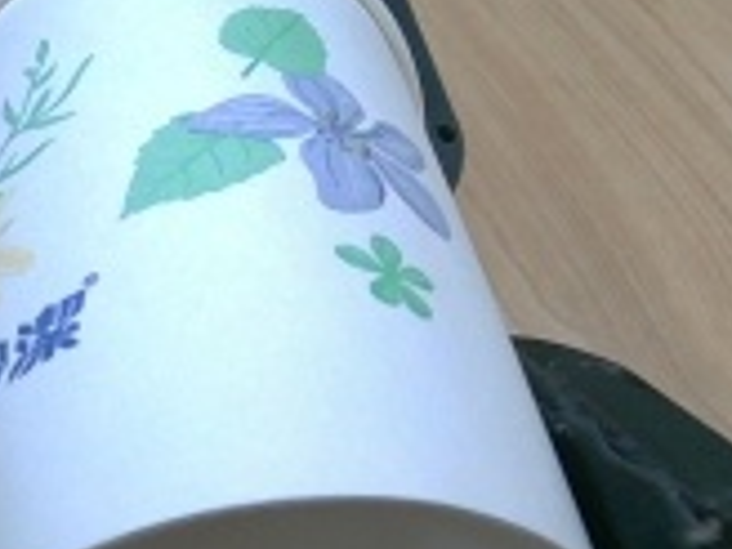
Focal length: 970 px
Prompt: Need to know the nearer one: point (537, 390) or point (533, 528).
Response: point (533, 528)

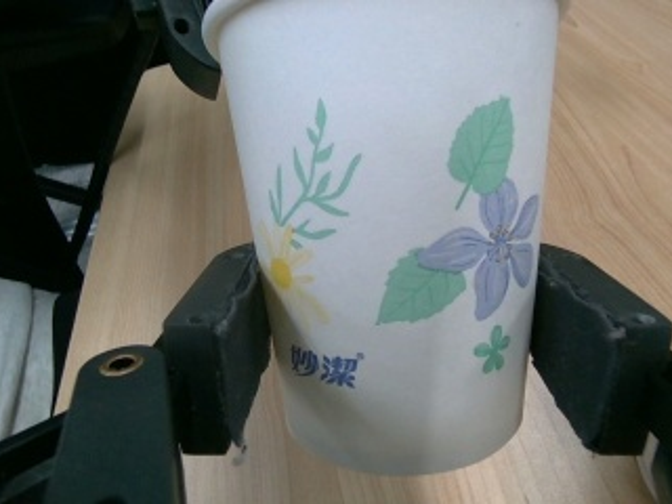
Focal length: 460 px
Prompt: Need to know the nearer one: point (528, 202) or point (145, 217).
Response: point (528, 202)

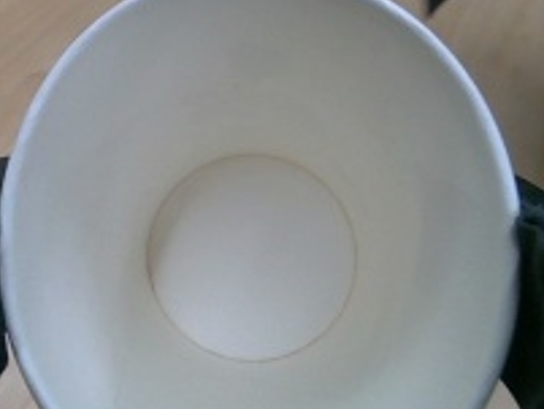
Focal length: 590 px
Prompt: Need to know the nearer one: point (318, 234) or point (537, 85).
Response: point (318, 234)

